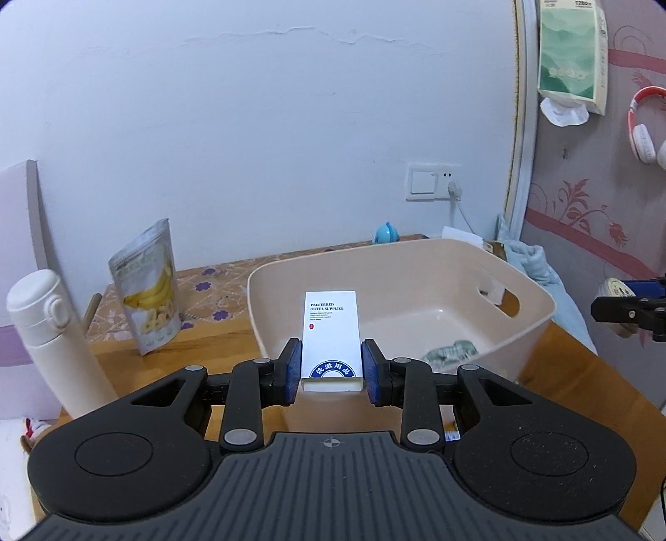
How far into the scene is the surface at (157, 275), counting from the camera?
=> Maybe 36.2 cm.
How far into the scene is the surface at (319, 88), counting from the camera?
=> Maybe 52.3 cm.
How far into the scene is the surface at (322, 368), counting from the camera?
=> Maybe 13.6 cm.
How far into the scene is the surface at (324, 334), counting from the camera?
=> Maybe 15.1 cm.
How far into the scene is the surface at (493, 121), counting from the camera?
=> Maybe 70.1 cm.
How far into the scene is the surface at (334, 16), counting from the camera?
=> Maybe 45.7 cm.
